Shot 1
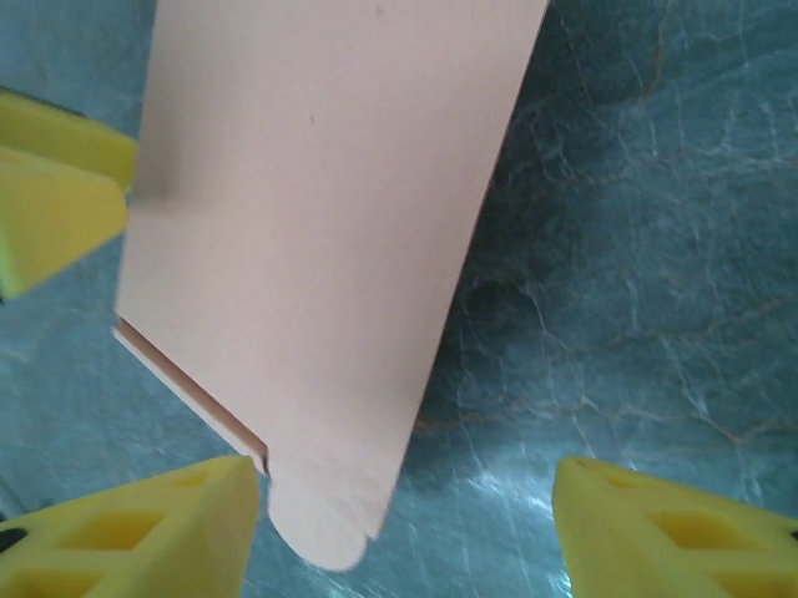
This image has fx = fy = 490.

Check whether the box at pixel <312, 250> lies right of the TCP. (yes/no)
no

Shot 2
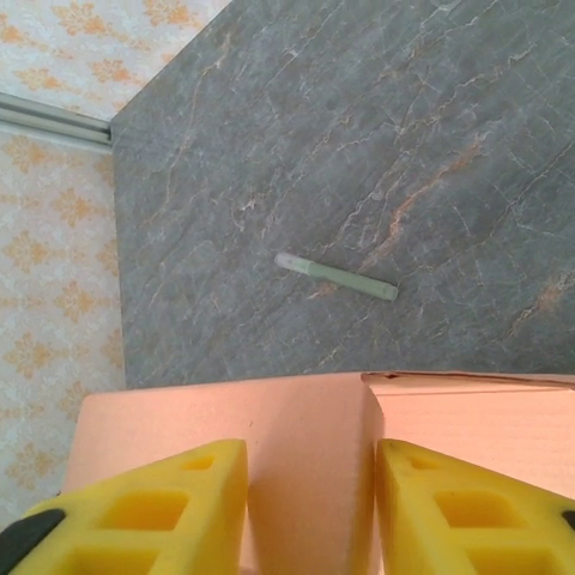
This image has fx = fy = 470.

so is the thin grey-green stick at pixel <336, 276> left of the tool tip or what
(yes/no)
no

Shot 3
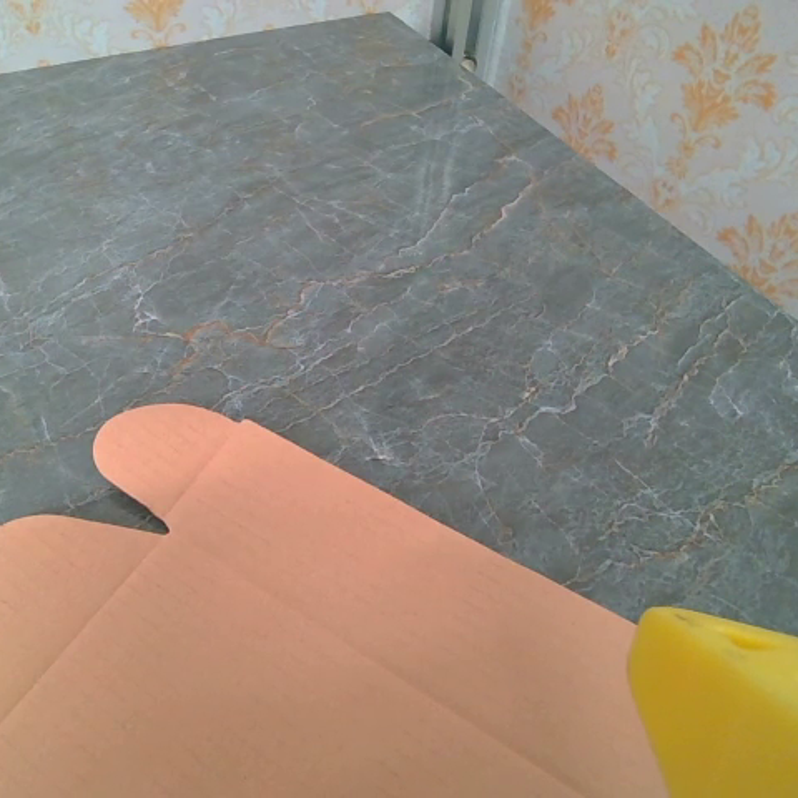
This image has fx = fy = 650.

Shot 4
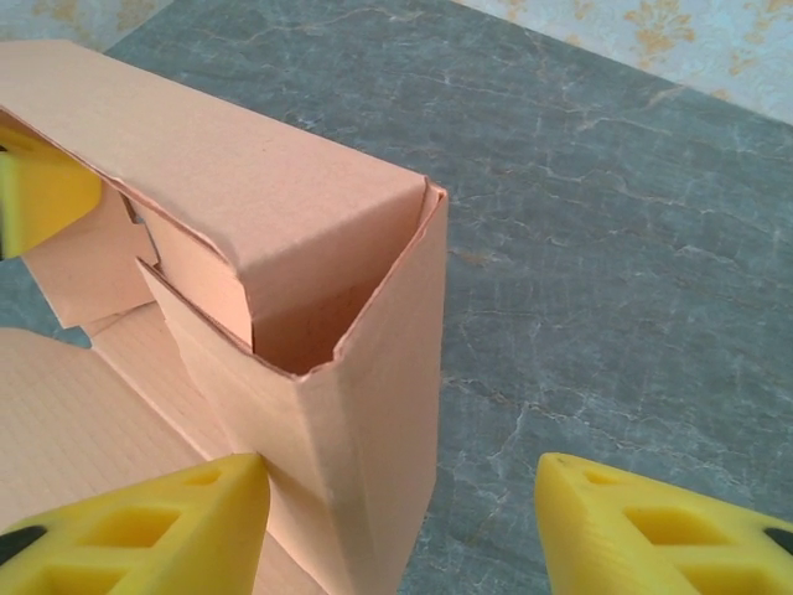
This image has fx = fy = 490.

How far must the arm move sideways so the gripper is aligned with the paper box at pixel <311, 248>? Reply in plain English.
About 1.4 centimetres to the left, I think.

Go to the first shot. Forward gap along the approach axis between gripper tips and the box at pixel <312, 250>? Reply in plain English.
5.1 centimetres more.

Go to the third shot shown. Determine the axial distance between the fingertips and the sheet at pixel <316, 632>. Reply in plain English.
5.2 centimetres in the pointing direction.

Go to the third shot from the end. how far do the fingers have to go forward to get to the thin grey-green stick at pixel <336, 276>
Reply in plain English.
Around 25.7 centimetres to go.

